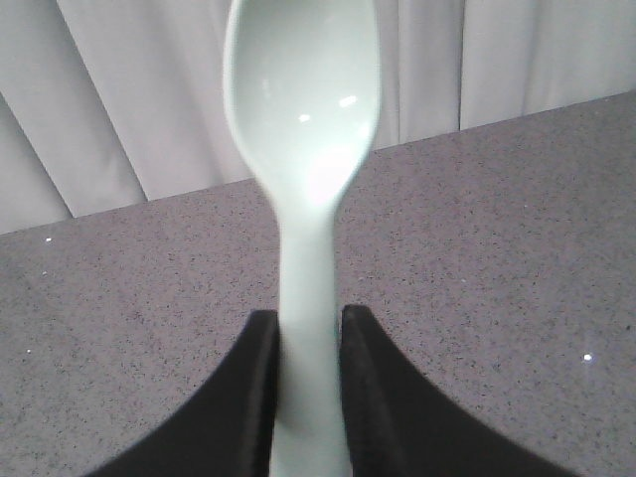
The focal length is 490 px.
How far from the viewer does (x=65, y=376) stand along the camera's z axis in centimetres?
53.1

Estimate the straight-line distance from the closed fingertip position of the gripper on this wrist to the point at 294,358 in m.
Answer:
0.030

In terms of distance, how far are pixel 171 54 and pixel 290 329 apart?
24.55 inches

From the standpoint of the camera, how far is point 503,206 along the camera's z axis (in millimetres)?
616

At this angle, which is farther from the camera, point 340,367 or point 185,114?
point 185,114

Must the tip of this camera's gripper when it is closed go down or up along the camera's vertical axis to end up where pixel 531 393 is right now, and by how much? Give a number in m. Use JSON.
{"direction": "down", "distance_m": 0.121}

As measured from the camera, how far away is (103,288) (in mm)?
628

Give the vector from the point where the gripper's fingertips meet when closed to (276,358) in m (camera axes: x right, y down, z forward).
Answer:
(-0.006, -0.004, -0.029)

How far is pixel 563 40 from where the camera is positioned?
0.718 meters

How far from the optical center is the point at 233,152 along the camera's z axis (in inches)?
29.95

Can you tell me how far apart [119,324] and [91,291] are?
0.270 feet

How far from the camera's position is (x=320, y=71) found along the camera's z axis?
0.138 metres

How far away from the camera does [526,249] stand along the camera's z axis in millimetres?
555

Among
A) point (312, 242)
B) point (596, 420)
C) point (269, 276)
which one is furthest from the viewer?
point (269, 276)

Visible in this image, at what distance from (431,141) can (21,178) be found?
0.614 metres

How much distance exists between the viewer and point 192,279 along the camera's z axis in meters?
0.613

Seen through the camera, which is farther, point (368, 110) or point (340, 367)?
point (368, 110)

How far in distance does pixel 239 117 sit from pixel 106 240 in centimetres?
63.4

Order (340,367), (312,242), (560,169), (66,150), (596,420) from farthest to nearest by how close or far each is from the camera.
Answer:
(66,150), (560,169), (596,420), (312,242), (340,367)

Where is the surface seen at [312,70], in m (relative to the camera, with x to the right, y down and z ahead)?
(0.001, -0.042, 0.138)

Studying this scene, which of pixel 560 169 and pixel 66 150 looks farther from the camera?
pixel 66 150

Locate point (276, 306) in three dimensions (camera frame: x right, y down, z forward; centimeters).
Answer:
(-3.7, 10.1, 55.7)

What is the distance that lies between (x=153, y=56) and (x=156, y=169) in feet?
0.559

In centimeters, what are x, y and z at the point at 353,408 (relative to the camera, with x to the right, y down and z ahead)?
(0.7, 2.9, 7.6)

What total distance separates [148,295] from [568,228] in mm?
505

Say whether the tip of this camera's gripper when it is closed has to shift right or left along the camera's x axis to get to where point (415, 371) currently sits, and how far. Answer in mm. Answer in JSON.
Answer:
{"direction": "right", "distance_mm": 18}

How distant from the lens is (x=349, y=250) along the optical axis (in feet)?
1.979
